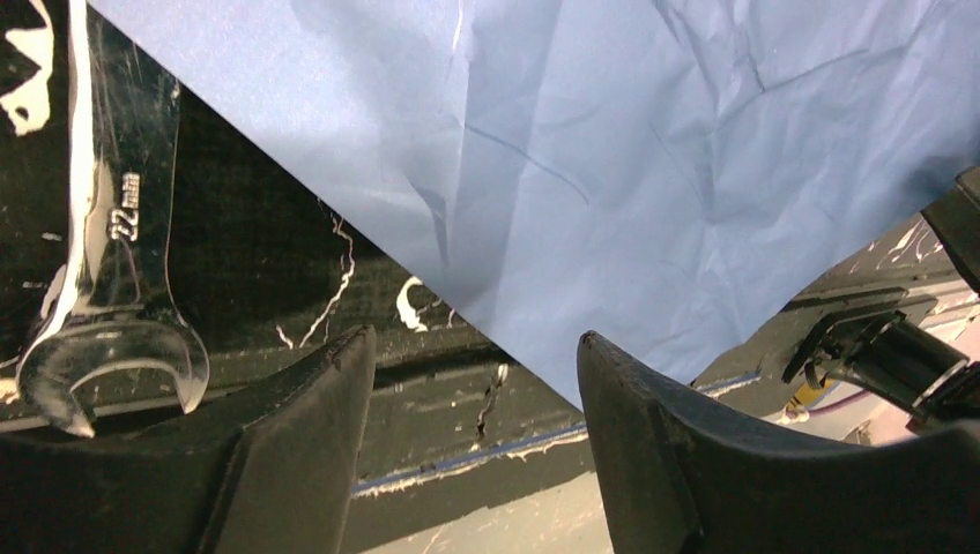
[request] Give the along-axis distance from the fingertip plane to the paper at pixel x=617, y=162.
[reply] It's 6 centimeters.
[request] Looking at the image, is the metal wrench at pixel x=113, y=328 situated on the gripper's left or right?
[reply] Easy: left.
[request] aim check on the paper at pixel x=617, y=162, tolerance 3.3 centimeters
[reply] no
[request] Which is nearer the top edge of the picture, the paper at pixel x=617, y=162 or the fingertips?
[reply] The paper at pixel x=617, y=162 is nearer the top of the picture than the fingertips.
